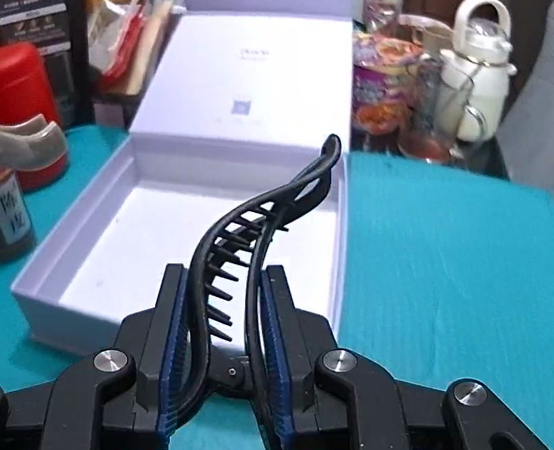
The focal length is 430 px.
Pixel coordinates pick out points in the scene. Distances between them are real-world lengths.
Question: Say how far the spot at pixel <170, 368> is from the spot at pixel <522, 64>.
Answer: 359.2cm

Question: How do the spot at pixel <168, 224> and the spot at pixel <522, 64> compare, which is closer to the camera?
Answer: The spot at pixel <168, 224>

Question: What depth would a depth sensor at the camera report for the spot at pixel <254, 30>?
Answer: 48.9cm

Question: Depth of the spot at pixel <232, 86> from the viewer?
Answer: 44.3cm

